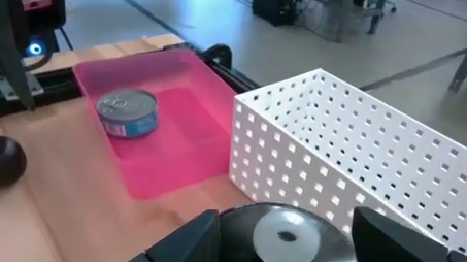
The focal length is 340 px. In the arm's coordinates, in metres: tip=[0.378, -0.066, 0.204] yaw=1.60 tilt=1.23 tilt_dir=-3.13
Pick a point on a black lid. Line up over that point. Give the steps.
Black lid: pixel (285, 249)
Going straight down, the gripper lands at: (293, 226)
Gap right in the picture ≈ -0.003 m
Gap up in the picture ≈ -0.011 m
Picture right, in the arm's axes = (cos(yaw), sin(yaw)) = (cos(1.60), sin(1.60)) = (-0.029, 1.000)
Picture up, in the arm's axes = (-sin(yaw), cos(yaw)) = (-1.000, -0.029)
Move = gap right · picture right + gap up · picture up = -0.003 · (-0.029, 1.000) + (-0.011) · (-1.000, -0.029) = (0.011, -0.003) m
Goal = tip + move = (0.378, -0.066) + (0.011, -0.003) = (0.389, -0.069) m
Length of the move = √(0.011² + (-0.003)²) = 0.011 m
Already lined up (within 0.02 m)? 0.011 < 0.02, so yes
